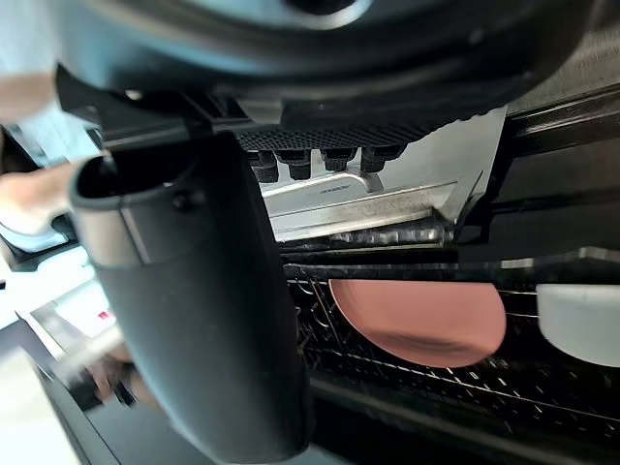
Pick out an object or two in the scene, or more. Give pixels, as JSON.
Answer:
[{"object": "plate", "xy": [417, 319]}, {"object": "cup", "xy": [581, 325]}]

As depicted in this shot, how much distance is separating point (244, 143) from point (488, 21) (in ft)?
0.203

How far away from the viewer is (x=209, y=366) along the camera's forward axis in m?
0.061

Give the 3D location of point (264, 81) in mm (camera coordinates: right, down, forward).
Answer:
(-8, -24, 46)

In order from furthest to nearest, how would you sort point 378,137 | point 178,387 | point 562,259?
point 562,259
point 378,137
point 178,387

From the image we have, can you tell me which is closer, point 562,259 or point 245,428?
point 245,428

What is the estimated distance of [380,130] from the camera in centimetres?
8.2

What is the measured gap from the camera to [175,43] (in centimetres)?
3.9

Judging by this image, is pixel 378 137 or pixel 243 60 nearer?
pixel 243 60

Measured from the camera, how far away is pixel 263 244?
0.060 m

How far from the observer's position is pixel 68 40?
1.66 inches

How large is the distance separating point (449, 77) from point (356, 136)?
0.136 ft

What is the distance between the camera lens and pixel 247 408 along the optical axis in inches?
2.70

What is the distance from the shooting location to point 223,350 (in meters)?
0.060

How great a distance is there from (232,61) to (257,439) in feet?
0.268

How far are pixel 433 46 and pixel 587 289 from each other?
176 mm

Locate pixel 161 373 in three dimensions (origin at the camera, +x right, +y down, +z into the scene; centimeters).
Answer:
(-3.2, 2.9, 6.2)

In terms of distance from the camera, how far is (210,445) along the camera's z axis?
7.2 centimetres
